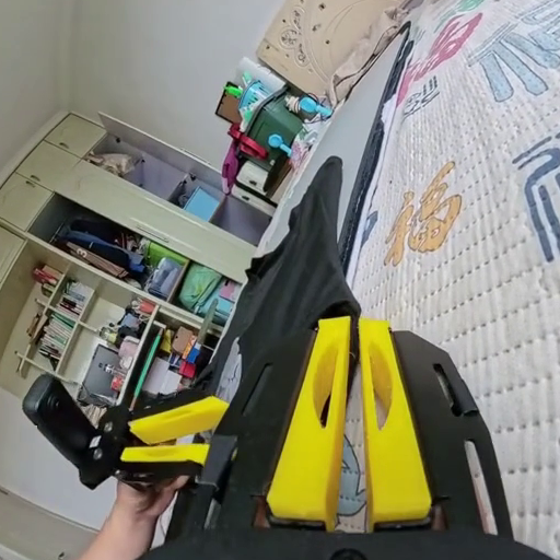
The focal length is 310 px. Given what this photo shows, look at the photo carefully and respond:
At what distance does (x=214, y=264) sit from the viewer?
3.44 meters

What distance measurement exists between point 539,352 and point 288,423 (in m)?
0.10

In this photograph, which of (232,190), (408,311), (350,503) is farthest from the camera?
(232,190)

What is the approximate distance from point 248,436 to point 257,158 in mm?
2816

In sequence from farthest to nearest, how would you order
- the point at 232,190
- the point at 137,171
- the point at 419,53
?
the point at 137,171 → the point at 232,190 → the point at 419,53

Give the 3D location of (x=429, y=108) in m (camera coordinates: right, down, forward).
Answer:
(0.159, -0.205, 0.303)

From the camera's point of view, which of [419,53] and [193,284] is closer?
[419,53]

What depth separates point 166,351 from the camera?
335.7cm

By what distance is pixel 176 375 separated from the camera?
325.0 cm

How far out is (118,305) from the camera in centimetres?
346.5

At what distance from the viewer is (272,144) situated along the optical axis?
246.3 centimetres

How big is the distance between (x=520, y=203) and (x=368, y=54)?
1.94m

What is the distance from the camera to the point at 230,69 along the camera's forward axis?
2517 mm

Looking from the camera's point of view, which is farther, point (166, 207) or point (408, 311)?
point (166, 207)

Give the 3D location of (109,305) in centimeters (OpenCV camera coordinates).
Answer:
(-203.5, 23.8, 345.2)

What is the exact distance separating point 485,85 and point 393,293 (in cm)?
21.5

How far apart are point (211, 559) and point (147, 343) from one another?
339.3 cm

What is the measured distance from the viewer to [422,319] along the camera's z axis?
0.531 feet

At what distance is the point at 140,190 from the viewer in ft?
11.14

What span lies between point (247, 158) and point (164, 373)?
233.1 cm

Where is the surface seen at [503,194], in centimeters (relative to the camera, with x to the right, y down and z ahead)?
(12.2, -5.4, 14.1)

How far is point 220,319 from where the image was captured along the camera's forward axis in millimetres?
3319

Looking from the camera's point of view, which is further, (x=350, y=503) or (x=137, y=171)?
(x=137, y=171)
